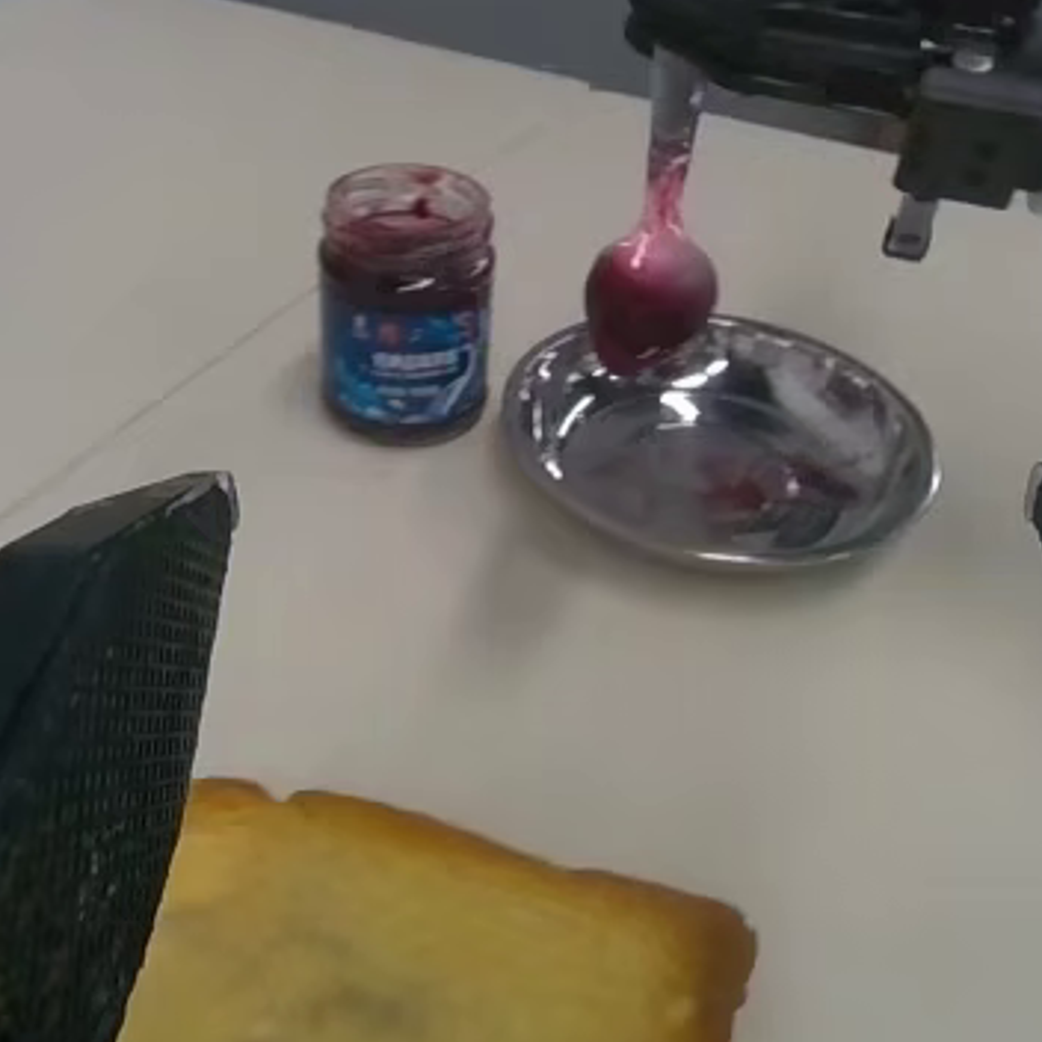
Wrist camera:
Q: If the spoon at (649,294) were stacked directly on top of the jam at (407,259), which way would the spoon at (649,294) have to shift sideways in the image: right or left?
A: left
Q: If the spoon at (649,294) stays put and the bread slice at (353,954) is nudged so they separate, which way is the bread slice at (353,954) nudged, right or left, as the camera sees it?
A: left
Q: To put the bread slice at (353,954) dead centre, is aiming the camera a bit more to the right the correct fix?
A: no
